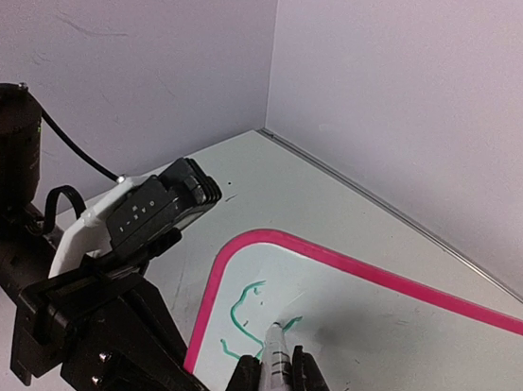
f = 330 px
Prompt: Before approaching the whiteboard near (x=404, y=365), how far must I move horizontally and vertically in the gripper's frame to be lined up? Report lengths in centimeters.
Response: right by 5.6 centimetres; down by 3.3 centimetres

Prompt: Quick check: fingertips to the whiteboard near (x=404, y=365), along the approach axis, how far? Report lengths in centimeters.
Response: 2.0 centimetres

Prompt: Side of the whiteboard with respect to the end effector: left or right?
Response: right

